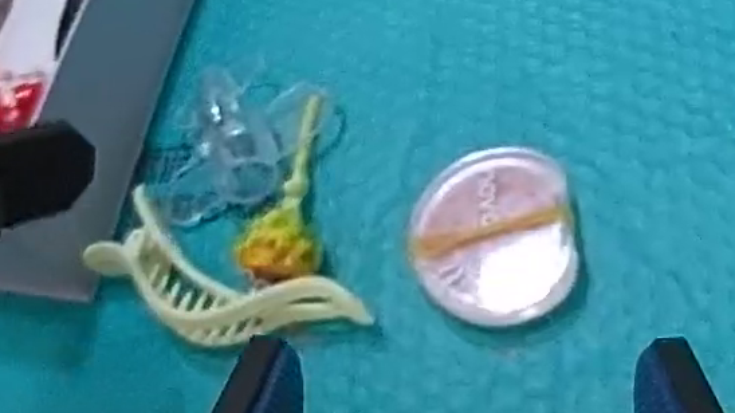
Prompt: Would you mind estimating how wide the compact is? No need to be exact. Use a full sentence.
Response: The span of the compact from edge to edge is 50 mm.

Prompt: What's the distance to the compact from the camera position? No need to be exact. Use a full sentence.
Response: From the lens, the compact is about 242 mm away.

